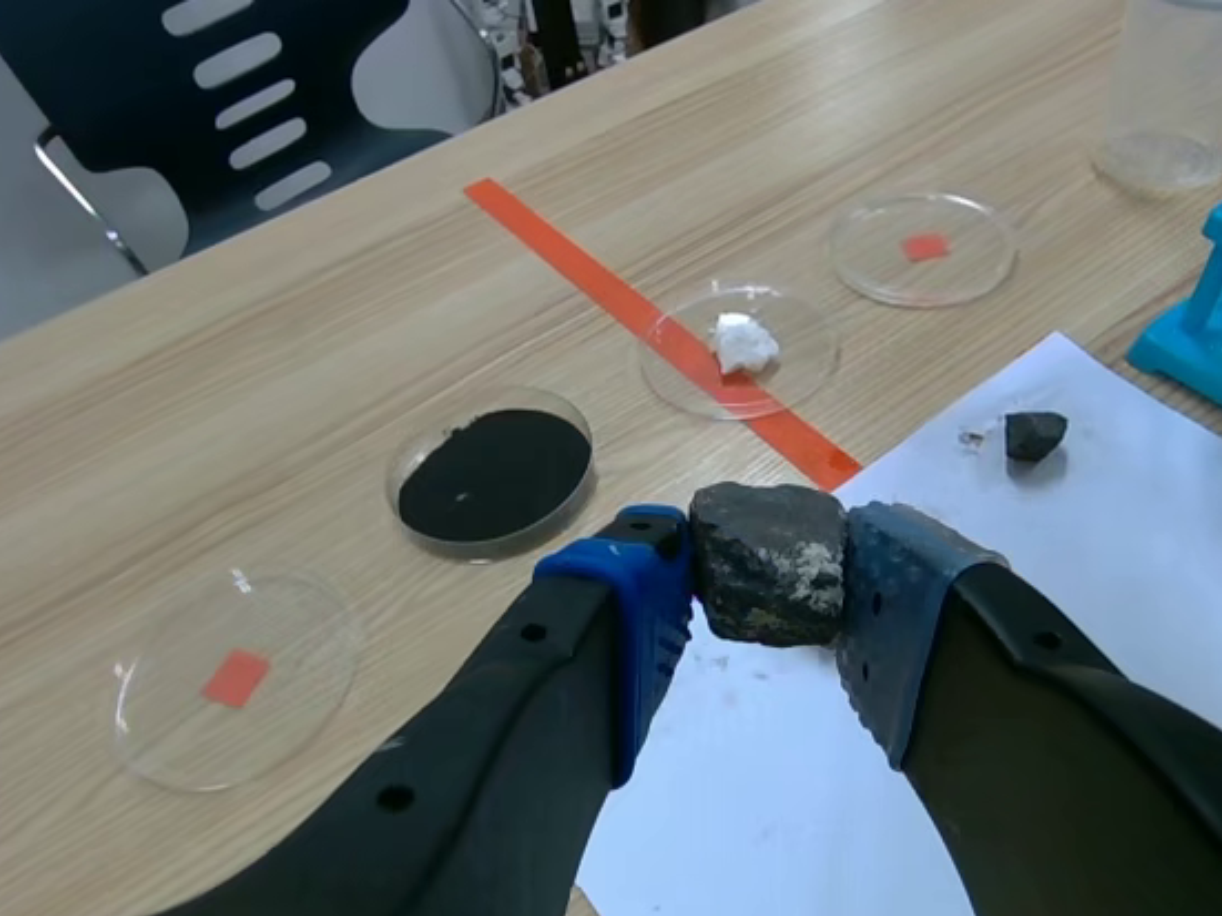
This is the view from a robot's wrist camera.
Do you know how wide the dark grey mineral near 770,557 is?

2.5 centimetres

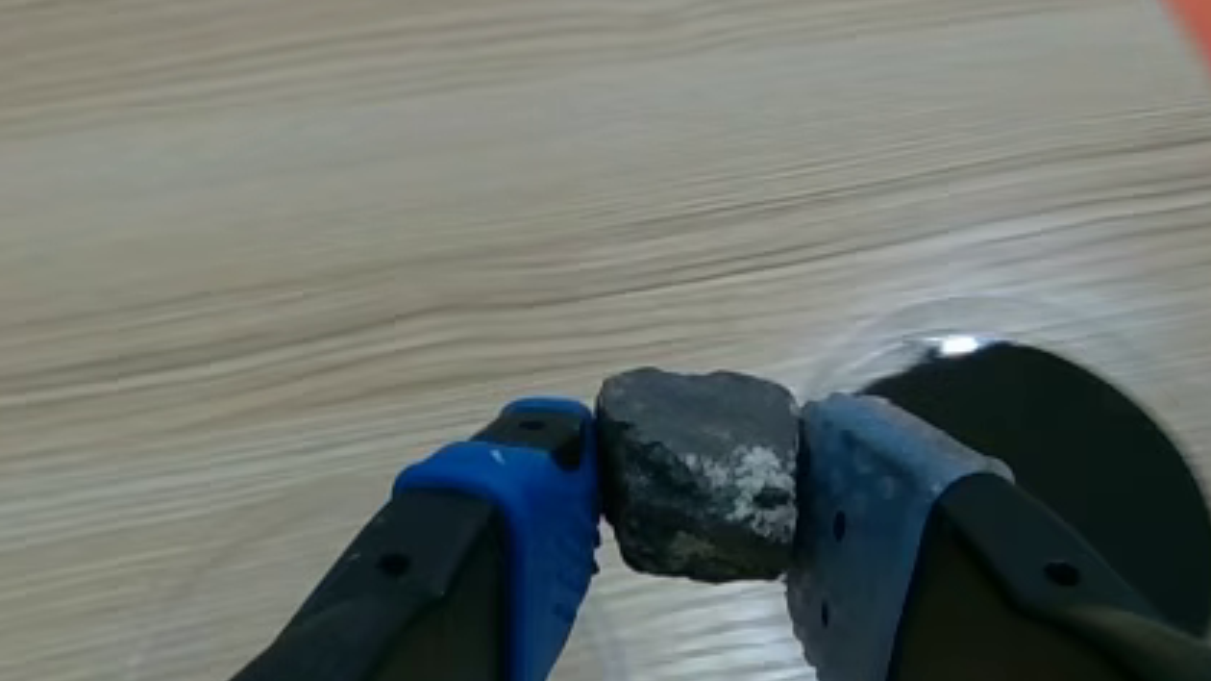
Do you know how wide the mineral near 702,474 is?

2.3 centimetres

